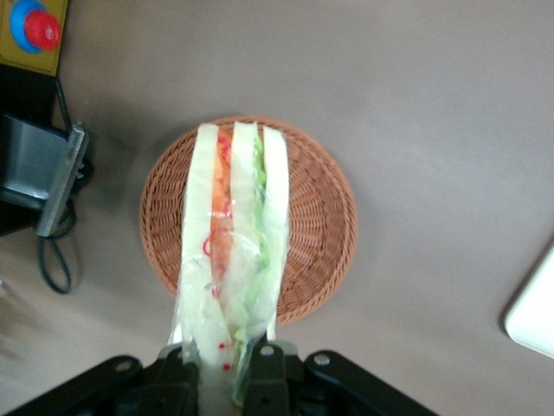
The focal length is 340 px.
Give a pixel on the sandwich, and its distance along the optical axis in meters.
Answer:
(231, 234), 0.129 meters

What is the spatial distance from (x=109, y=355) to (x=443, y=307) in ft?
1.843

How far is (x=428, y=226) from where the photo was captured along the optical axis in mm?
489

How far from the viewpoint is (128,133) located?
0.485 meters

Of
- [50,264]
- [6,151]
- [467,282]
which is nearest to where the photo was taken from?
[6,151]

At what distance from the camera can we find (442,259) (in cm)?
49.9

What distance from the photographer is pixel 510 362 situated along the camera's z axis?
531mm

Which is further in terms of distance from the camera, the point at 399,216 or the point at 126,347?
the point at 126,347

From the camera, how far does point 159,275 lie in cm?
47.7

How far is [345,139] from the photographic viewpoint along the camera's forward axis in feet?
1.533

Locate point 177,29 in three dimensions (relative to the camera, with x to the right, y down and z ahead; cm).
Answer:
(-13.6, -24.6, 44.8)

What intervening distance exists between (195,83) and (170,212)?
0.606 ft

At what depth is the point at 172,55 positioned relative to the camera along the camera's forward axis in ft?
1.498

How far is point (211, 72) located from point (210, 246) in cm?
39.5

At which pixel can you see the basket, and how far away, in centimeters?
(320, 227), 48.5 centimeters

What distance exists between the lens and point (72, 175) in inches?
17.19

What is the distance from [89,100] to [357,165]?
393mm

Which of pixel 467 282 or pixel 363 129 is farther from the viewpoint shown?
pixel 467 282

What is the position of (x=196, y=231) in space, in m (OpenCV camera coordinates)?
(-0.032, 0.007, 0.129)
